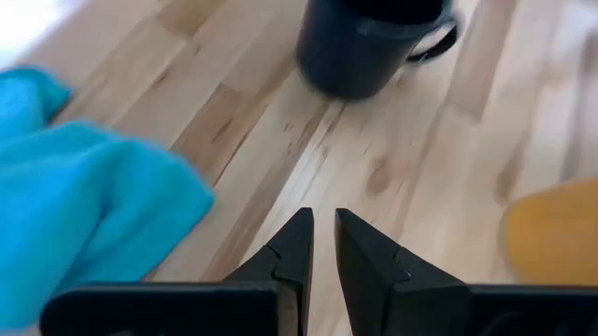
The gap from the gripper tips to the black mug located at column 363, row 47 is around 14 centimetres.
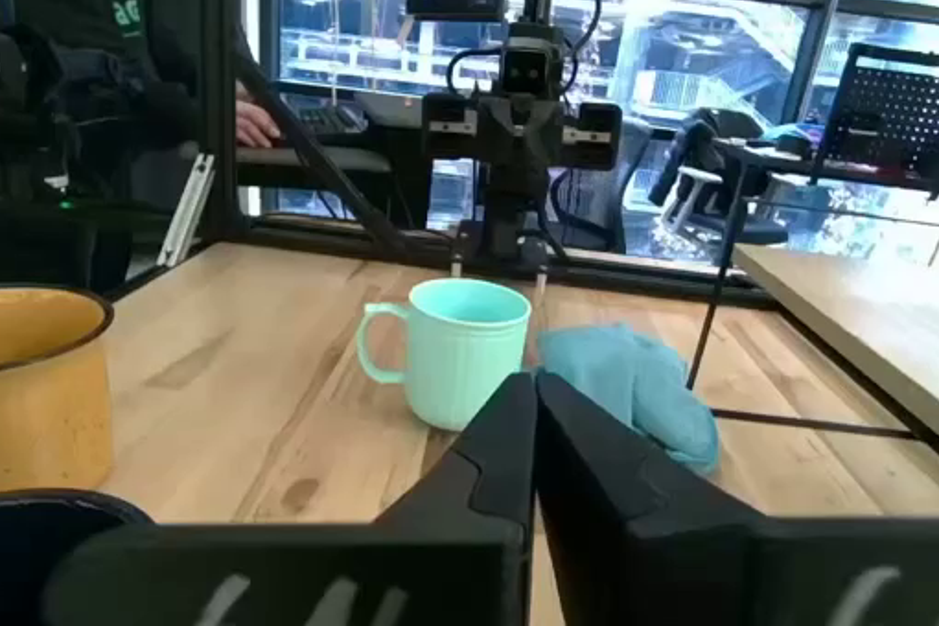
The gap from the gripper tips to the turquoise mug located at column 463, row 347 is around 28 centimetres.
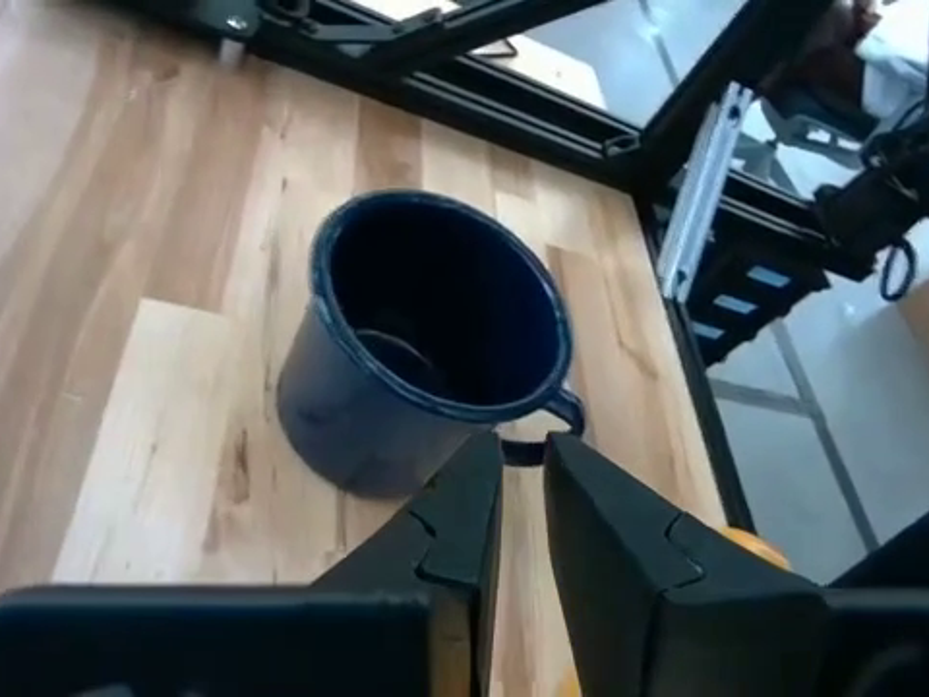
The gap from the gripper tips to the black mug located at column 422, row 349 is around 20 centimetres.
